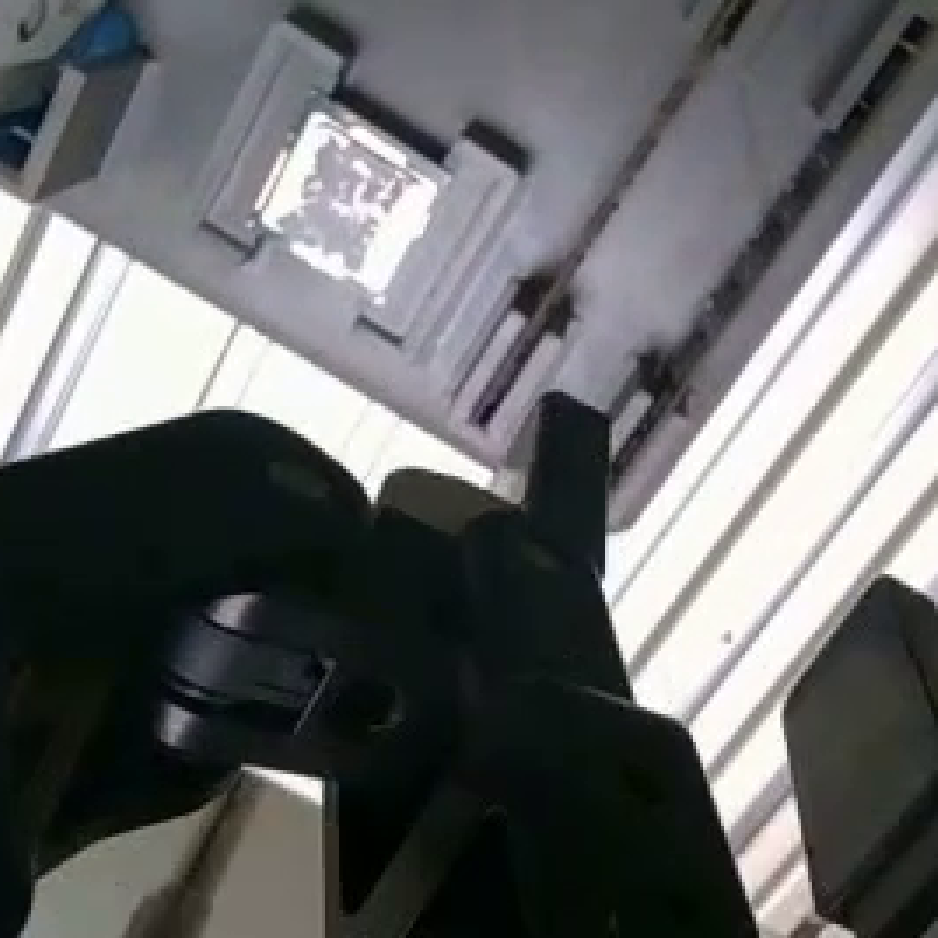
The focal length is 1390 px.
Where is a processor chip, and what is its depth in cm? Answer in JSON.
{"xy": [351, 197], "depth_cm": 32.6}
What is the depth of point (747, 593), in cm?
39.6
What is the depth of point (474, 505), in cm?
12.4
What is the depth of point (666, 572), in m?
0.393
